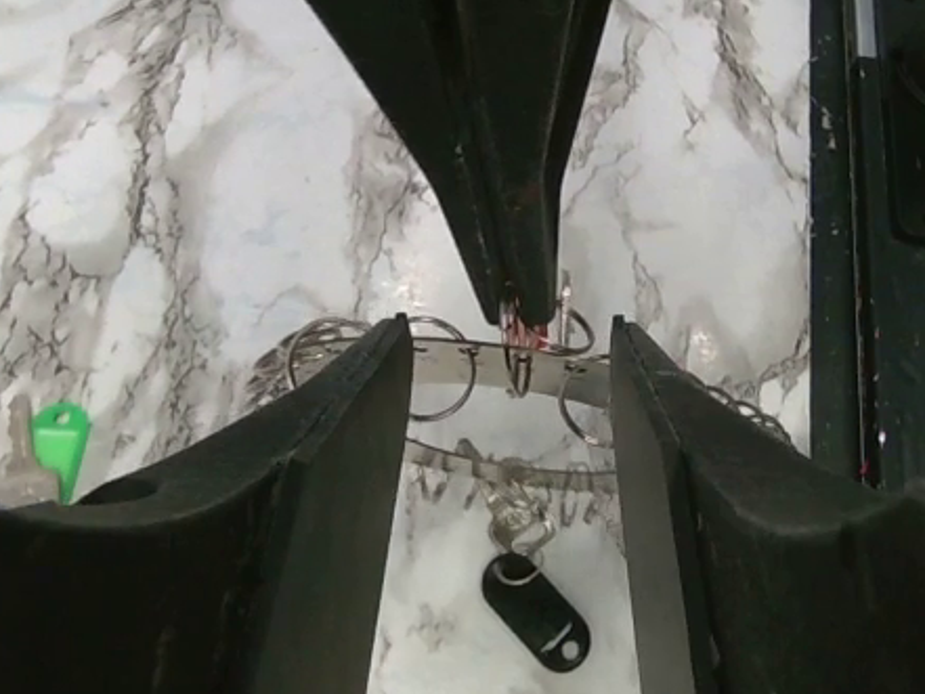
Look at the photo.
The off-center distance of the green-capped key located at (61, 428) from the gripper centerline is 183 mm to the left.
The off-center distance of the silver key located at (24, 483) from the gripper centerline is 190 mm to the left.
Moving straight along its axis, the tool tip reaches the level of the green-capped key located at (61, 428) after 67 mm.
The gripper's remaining advance to be level with the silver key located at (24, 483) is 45 mm.
